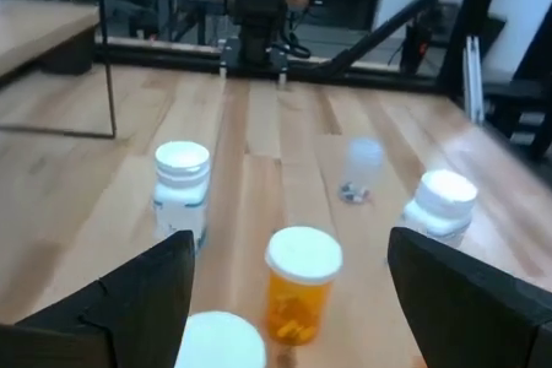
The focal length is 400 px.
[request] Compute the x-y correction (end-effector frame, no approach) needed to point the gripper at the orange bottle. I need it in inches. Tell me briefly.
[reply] Roughly 0.6 in to the right and 3.0 in down.
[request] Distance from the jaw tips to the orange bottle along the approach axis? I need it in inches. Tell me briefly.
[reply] Around 3.6 in to go.
